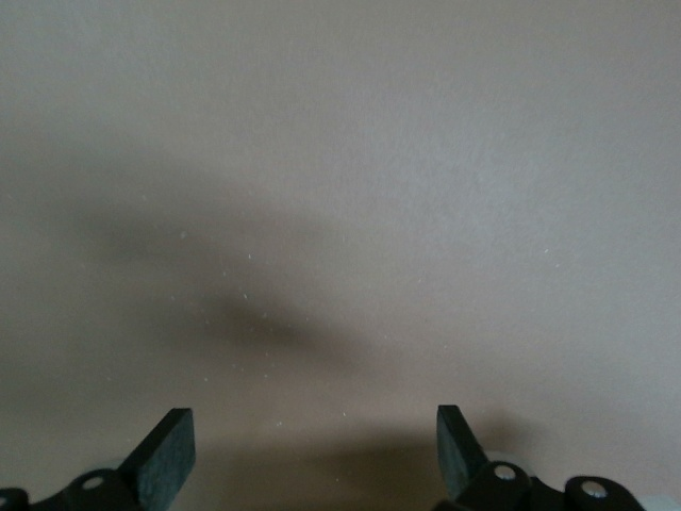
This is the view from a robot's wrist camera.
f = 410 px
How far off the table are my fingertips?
0.079 meters
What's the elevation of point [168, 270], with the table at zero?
0.000 meters
